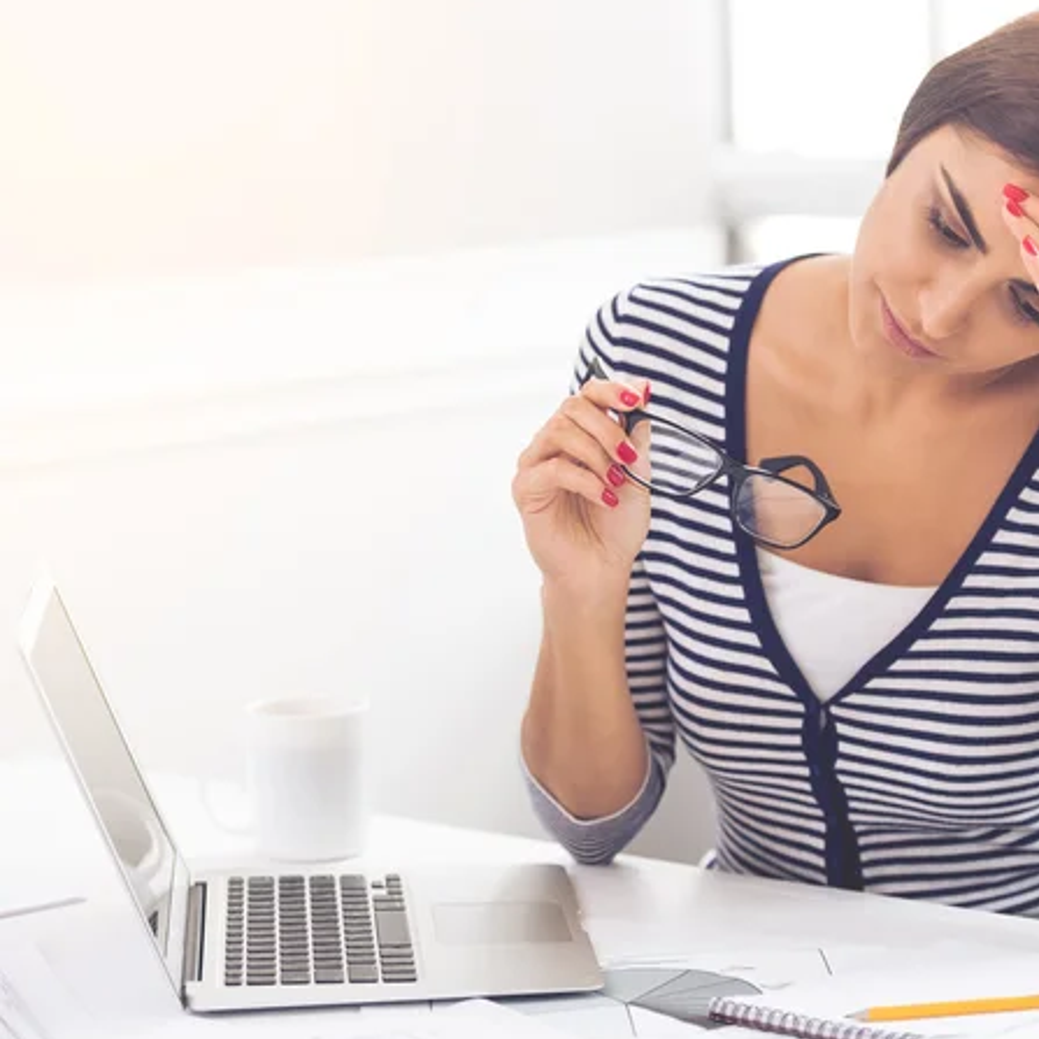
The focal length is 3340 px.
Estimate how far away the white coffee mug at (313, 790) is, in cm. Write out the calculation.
Edge pixels: (306, 698), (306, 862)
Physical size ≈ 10.8 cm
Size in the image = 862 − 698 = 164 px
Distance = focal length × physical size ÷ size in the image = 3340 × 10.8 ÷ 164 = 220.0 cm
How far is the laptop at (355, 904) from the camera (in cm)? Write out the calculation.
Edge pixels: (25, 662), (605, 981)
Physical size ≈ 38.9 cm
Size in the image = √((605 − 25)² + (981 − 662)²) = 662 px
Distance = focal length × physical size ÷ size in the image = 3340 × 38.9 ÷ 662 = 196.3 cm
